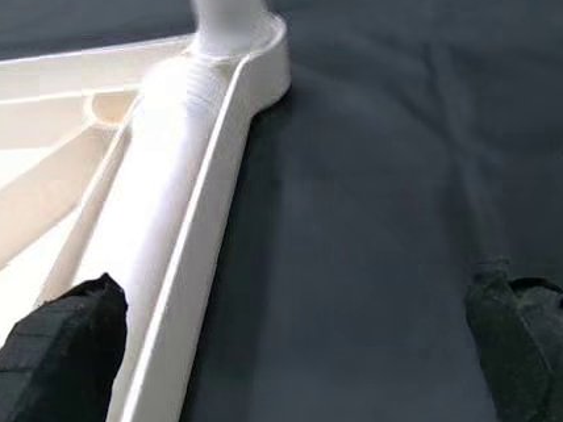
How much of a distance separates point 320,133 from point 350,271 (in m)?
0.098

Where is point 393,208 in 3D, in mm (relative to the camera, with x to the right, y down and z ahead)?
(50, -1, 241)

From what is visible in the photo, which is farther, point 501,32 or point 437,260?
point 501,32

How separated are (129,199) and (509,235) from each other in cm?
15.4

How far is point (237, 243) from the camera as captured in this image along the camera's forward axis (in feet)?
0.785

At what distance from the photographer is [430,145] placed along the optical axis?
267 millimetres

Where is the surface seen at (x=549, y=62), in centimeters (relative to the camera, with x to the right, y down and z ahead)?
(14.2, -7.9, 29.9)

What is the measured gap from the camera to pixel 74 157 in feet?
0.889

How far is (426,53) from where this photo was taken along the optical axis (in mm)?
329

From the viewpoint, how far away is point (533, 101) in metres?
0.277

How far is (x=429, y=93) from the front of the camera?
29.8 centimetres

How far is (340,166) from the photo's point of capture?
26.8 cm

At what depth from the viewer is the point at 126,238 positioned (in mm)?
203

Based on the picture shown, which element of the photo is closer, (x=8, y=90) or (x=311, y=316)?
(x=311, y=316)

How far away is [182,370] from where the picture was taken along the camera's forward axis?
0.186 m

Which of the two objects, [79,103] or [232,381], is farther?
[79,103]

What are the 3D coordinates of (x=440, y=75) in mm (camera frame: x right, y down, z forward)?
(88, -75, 309)

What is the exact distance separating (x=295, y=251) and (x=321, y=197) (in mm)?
35

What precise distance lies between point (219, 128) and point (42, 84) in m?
0.155

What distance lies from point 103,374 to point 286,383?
0.110m

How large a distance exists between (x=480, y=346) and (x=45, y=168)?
230 millimetres
